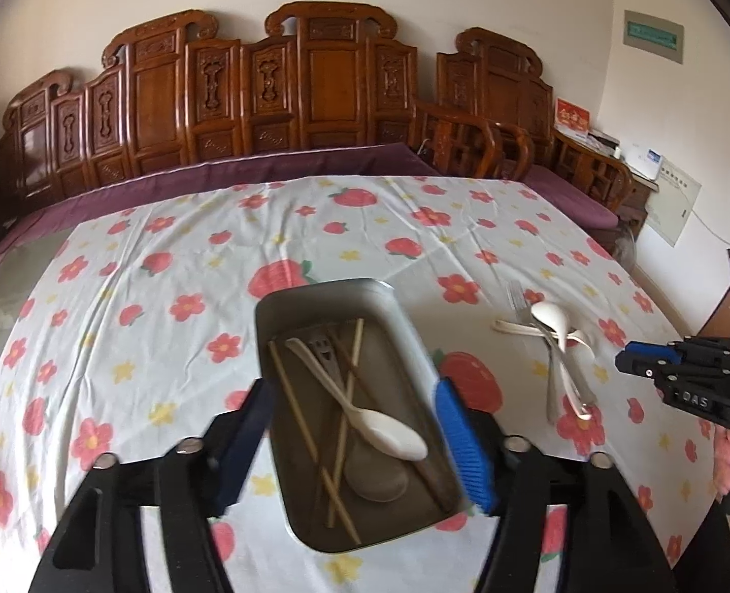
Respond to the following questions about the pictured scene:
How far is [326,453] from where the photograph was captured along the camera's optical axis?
0.212 meters

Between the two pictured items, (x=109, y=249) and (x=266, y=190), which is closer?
(x=109, y=249)

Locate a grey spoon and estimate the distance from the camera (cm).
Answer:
(377,476), 20.2 cm

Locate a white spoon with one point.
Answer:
(385, 431)

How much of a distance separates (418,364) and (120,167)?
1.355 meters

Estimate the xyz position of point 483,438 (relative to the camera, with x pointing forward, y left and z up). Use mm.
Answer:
(75, -33, -39)

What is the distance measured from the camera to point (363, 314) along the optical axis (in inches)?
12.00

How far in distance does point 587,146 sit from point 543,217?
108.7 centimetres

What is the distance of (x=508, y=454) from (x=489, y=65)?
62.60 inches

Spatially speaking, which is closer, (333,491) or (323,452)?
(333,491)

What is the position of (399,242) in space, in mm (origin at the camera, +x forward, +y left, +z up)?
(434, -49, 76)

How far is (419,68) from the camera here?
3.515ft

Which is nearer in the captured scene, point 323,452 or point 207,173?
point 323,452

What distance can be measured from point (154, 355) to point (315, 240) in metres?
0.255

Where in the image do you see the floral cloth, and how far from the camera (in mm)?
(151, 263), 362 mm

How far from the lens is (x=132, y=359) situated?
251mm

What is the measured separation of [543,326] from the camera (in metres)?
0.318

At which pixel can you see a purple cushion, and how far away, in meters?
[253, 172], 0.895 meters

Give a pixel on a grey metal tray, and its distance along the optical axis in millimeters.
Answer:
(273,309), 265 millimeters

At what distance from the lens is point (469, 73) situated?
108.5 centimetres

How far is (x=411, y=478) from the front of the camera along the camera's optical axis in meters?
0.204

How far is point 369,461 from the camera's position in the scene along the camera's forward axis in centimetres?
21.1

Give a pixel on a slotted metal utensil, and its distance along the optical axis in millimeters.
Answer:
[326,360], 275 millimeters
